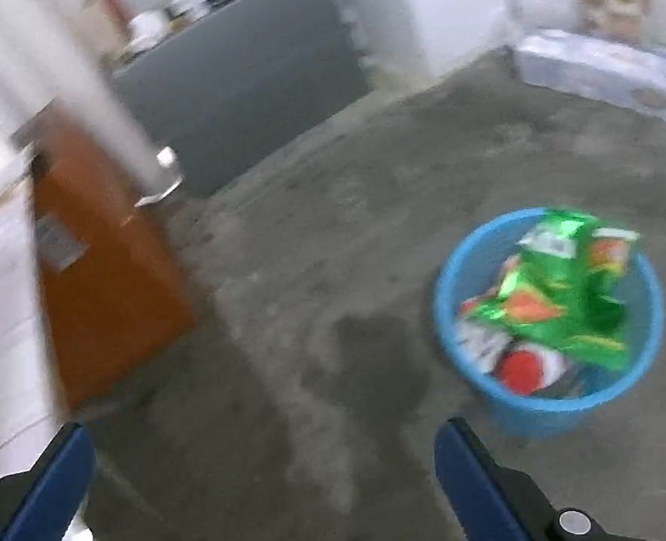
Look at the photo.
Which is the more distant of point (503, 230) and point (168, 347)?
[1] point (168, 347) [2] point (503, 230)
1
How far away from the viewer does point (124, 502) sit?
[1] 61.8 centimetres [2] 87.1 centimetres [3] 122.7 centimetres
1
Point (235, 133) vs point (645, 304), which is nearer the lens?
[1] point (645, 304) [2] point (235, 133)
1
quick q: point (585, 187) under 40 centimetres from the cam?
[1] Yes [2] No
2
